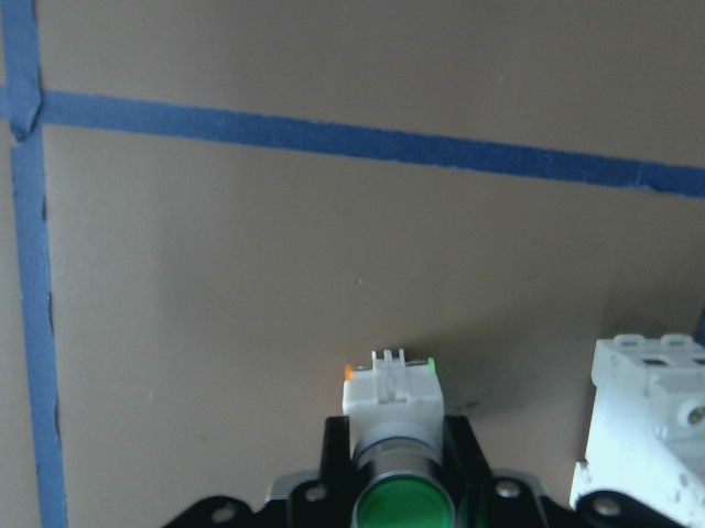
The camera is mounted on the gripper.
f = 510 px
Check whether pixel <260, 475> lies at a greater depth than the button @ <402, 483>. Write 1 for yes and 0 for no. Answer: 1
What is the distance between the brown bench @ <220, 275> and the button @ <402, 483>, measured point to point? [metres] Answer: 0.088
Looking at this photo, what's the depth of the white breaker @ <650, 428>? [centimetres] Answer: 15.2
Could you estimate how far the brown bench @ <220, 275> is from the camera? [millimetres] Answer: 170
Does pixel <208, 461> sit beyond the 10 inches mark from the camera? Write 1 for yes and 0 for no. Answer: 0
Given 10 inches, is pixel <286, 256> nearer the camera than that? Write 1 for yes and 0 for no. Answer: 1
